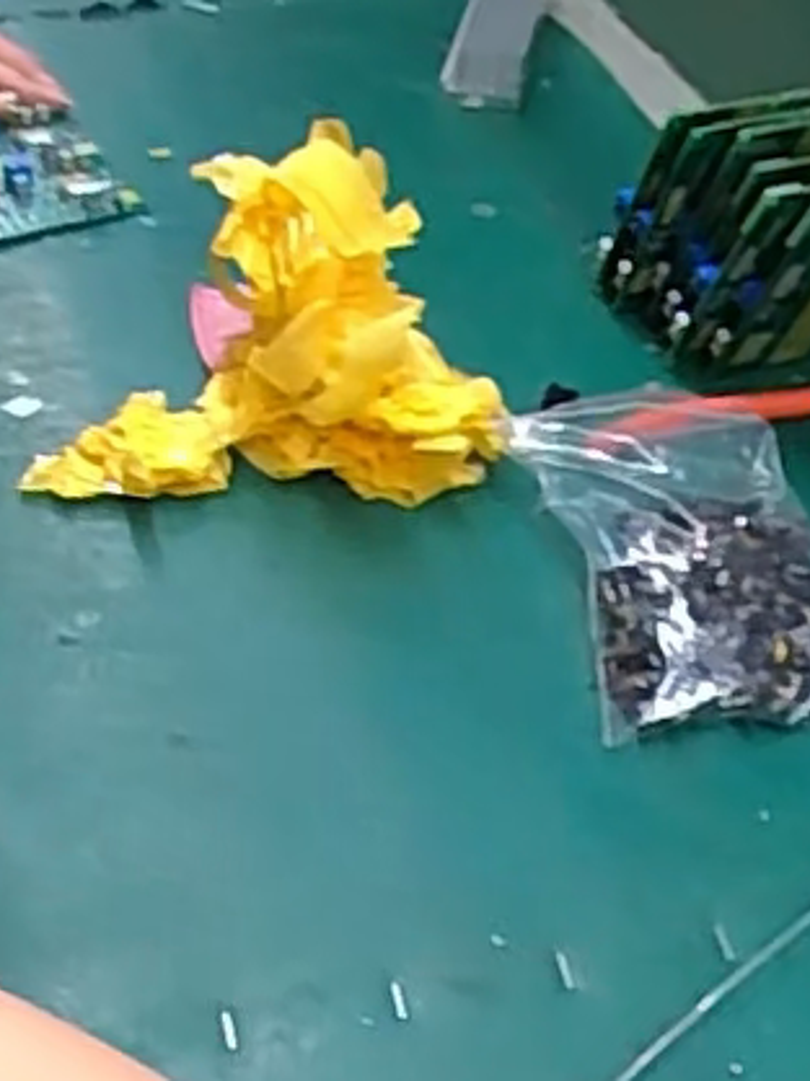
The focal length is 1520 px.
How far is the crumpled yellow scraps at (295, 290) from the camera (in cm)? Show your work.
Edges: (34, 457), (499, 457)
True span ≈ 16.6 cm
Apparent span = 499 − 34 = 465 px
Depth = focal length × true span / apparent span = 1520 × 16.6 / 465 = 54.3 cm
